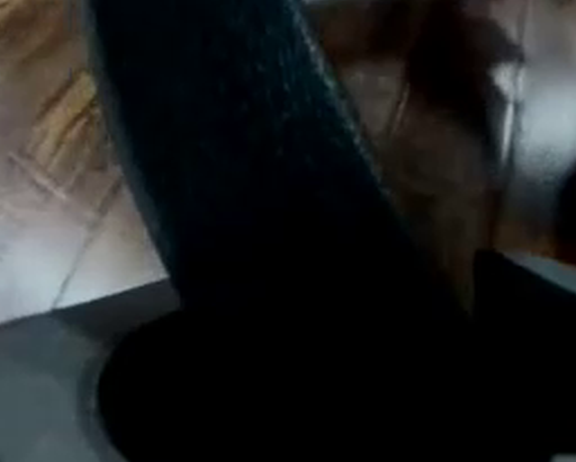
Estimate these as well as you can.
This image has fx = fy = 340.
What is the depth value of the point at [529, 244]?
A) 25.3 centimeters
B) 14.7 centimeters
B
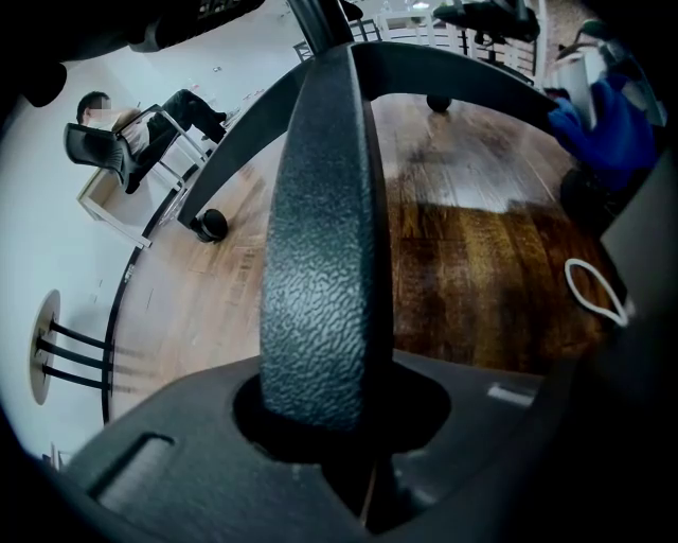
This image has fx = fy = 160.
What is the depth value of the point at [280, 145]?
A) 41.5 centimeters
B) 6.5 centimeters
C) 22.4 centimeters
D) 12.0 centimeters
A
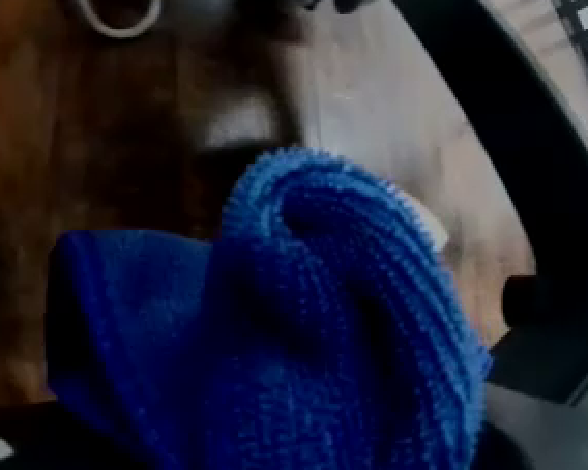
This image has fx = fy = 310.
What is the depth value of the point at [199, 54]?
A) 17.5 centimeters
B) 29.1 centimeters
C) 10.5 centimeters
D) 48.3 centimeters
A
